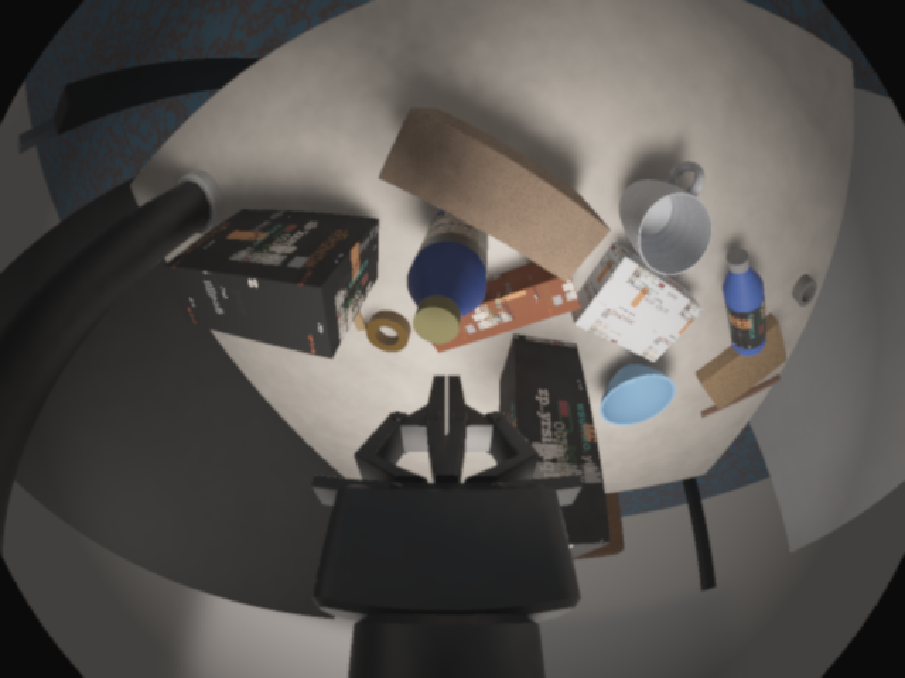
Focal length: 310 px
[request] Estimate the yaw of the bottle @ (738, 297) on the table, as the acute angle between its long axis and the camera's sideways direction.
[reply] ~47°
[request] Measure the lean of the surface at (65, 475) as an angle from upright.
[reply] ~0°
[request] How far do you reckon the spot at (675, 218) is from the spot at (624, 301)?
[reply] ~10.9 cm
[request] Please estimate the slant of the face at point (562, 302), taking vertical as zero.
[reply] ~90°
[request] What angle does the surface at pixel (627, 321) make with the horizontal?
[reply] ~0°
